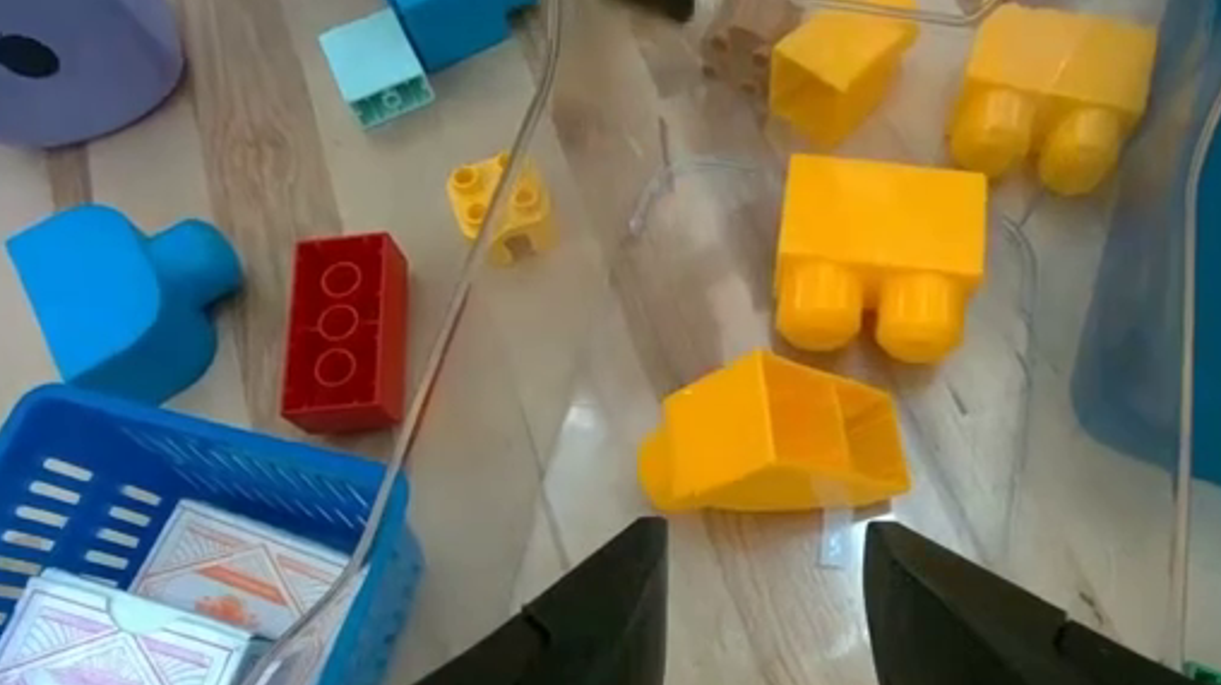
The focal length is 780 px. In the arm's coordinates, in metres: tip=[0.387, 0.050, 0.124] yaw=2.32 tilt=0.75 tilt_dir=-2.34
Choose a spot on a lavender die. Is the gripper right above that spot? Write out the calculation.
Lavender die: at (46, 51)
Spot straight below the gripper: (753, 654)
Error right in the image ≈ -0.247 m
Error up in the image ≈ 0.203 m
Image right, in the arm's axes = (cos(yaw), sin(yaw)) = (cos(2.32), sin(2.32)) = (-0.681, 0.732)
Image up, in the arm's axes = (-sin(yaw), cos(yaw)) = (-0.732, -0.681)
Move = error right · image right + error up · image up = -0.247 · (-0.681, 0.732) + 0.203 · (-0.732, -0.681) = (0.020, -0.319) m
New position = tip + move = (0.387, 0.050) + (0.020, -0.319) = (0.407, -0.269) m
Length of the move = √(0.020² + (-0.319)²) = 0.320 m
Lined up (within 0.02 m)? 0.320 ≥ 0.02, so no
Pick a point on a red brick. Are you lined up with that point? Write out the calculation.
Red brick: at (349, 330)
Spot straight below the gripper: (753, 654)
Error right in the image ≈ -0.130 m
Error up in the image ≈ 0.100 m
Image right, in the arm's axes = (cos(yaw), sin(yaw)) = (cos(2.32), sin(2.32)) = (-0.681, 0.732)
Image up, in the arm's axes = (-sin(yaw), cos(yaw)) = (-0.732, -0.681)
Move = error right · image right + error up · image up = -0.130 · (-0.681, 0.732) + 0.100 · (-0.732, -0.681) = (0.015, -0.163) m
New position = tip + move = (0.387, 0.050) + (0.015, -0.163) = (0.402, -0.113) m
Length of the move = √(0.015² + (-0.163)²) = 0.164 m
Lined up (within 0.02 m)? 0.164 ≥ 0.02, so no
